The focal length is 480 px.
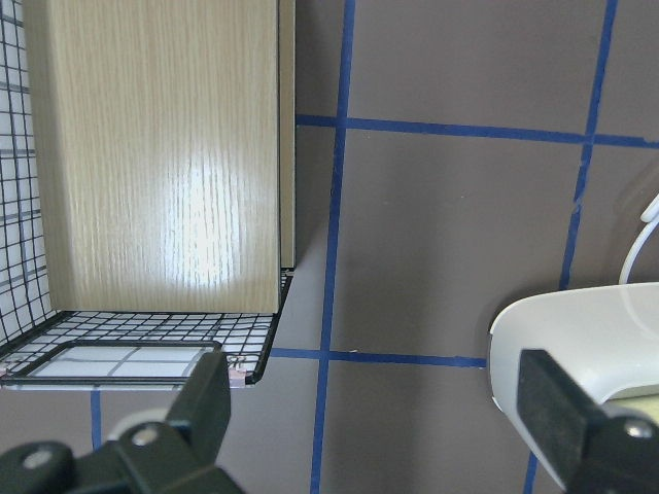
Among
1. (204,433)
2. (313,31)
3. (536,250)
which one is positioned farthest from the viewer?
(536,250)

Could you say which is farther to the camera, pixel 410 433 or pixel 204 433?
pixel 410 433

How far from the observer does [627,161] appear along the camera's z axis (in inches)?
18.61

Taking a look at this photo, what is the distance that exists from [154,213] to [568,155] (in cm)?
39.3

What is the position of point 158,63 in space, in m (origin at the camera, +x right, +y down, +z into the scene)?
(-0.137, -0.142, 0.369)

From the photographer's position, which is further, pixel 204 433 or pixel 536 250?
pixel 536 250

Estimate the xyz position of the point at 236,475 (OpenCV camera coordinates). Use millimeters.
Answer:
(-104, 245, 508)

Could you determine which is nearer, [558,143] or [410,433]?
[558,143]

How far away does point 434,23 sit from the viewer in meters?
0.453

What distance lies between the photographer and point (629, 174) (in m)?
0.474

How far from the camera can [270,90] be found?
1.398ft

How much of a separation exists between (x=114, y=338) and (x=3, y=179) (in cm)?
14.7

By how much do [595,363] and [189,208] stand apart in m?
0.372

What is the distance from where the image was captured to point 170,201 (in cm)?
39.2

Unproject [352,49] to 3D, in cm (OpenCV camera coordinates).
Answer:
(1.8, -18.7, 45.3)

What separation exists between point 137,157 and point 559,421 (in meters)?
0.355

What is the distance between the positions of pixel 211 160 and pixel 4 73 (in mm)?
162

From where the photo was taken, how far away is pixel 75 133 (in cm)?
37.1

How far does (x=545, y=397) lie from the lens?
12.5cm

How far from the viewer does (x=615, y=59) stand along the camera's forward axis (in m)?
0.460

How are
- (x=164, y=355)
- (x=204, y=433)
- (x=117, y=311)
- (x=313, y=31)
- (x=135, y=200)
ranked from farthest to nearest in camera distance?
1. (x=313, y=31)
2. (x=117, y=311)
3. (x=135, y=200)
4. (x=164, y=355)
5. (x=204, y=433)

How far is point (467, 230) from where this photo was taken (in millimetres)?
478

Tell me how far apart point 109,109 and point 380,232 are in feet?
0.858
